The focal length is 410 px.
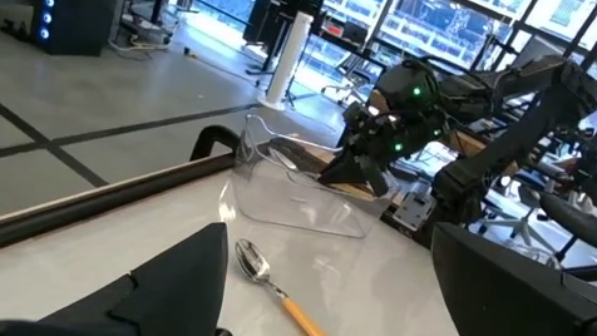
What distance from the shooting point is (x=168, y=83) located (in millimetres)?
3342

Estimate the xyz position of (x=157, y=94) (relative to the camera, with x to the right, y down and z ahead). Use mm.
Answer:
(-1067, -555, 3056)

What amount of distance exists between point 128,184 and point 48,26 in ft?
9.653

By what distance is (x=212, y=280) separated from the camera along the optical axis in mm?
90

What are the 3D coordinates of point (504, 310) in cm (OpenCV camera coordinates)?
(3.9, 2.7, 7.6)

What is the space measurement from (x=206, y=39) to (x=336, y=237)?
15.491 ft

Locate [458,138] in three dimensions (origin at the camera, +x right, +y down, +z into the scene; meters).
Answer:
(0.292, -0.054, 0.744)

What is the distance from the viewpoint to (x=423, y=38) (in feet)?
14.157

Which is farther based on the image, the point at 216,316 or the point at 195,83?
the point at 195,83

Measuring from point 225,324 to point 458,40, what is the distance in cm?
444.0

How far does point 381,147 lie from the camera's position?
0.604 metres

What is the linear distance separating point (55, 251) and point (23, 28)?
129.71 inches

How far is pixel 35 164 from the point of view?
5.929 ft

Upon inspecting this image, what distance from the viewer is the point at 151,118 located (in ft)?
8.708

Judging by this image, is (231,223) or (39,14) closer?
(231,223)

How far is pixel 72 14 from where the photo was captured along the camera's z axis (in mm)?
2874

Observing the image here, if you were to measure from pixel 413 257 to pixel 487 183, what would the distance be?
18.0cm

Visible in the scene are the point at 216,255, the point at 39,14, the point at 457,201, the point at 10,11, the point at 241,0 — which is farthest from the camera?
the point at 241,0

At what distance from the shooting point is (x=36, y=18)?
9.350 feet

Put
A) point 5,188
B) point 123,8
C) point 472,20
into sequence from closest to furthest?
point 5,188 → point 123,8 → point 472,20

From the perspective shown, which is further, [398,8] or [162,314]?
[398,8]

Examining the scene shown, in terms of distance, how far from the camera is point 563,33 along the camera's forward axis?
3.867m

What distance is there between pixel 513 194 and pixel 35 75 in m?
3.752
